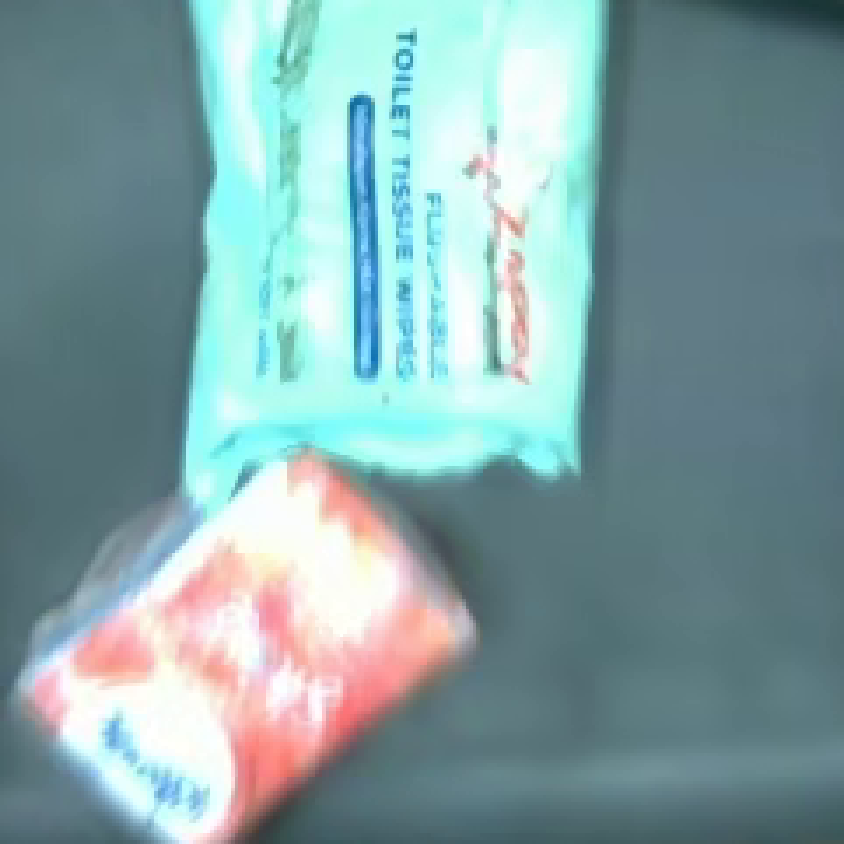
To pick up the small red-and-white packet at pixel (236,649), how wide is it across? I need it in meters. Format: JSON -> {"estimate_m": 0.077}
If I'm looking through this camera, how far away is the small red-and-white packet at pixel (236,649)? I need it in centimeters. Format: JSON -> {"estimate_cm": 21.7}
